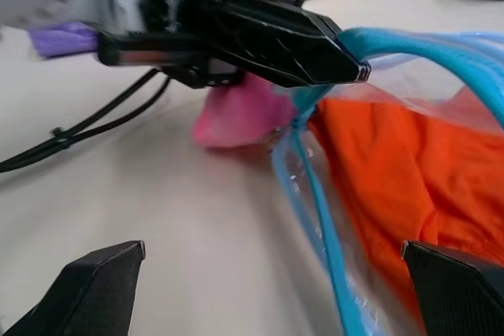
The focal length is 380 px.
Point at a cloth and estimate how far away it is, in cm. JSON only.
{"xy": [438, 184], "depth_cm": 19.5}
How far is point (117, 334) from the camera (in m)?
0.081
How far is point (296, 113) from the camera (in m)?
0.216
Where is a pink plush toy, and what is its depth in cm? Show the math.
Position in the image: (240, 111)
Opposite edges: (228, 87), (253, 144)
Apparent size = sqrt((253 - 228)^2 + (144 - 87)^2) = 62 px
Actual size ≈ 3.7 cm
Distance from the camera = focal length * actual size / apparent size = 380 * 3.7 / 62 = 22.7 cm
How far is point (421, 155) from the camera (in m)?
0.211
